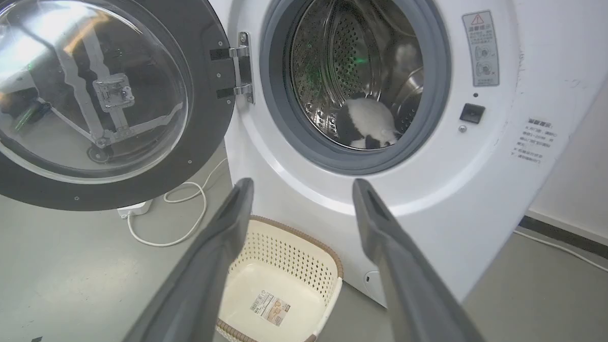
Q1. The surface at <23, 86> closer than the surface at <536, 238>? True or false?
A1. true

Q2. The surface at <538, 274> closer than the surface at <345, 207>? True or false?
A2. false

Q3. The surface at <373, 338> closer than the surface at <438, 195>? True or false?
A3. false

Q4. Tell me how far into the scene the surface at <380, 77> sits, measured from the camera. Report lengths in cm. Leave out the unit.
A4. 73.2

Q5. Please compute the straight-line distance between the surface at <380, 77> and the surface at <536, 238>. Report lengths in cm. Leave out the unit.
A5. 68.4

